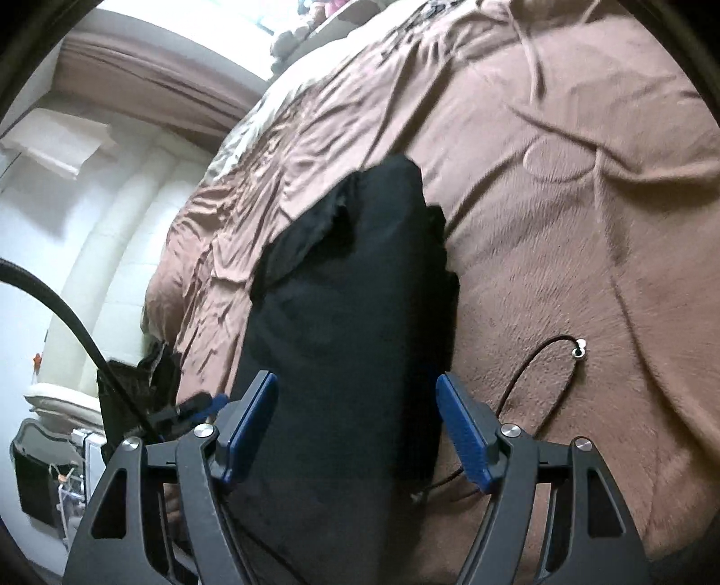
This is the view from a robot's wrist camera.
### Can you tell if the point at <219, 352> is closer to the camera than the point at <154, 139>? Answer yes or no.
Yes

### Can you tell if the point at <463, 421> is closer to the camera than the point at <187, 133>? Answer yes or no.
Yes

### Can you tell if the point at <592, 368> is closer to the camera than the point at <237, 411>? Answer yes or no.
No

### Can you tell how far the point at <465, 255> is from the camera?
203 millimeters

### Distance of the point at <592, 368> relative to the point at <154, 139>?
1981 millimeters

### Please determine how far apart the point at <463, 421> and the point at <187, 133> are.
1905 millimeters

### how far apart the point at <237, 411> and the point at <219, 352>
485 millimeters

